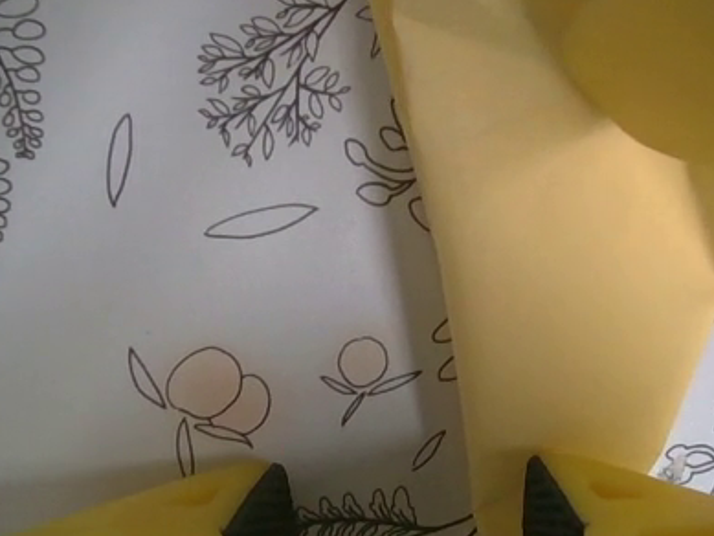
camera depth of the point at (575, 377):
10.1 centimeters
the point at (111, 89) depth estimate:
8.6 centimeters
the point at (283, 221) depth:
9.2 centimeters
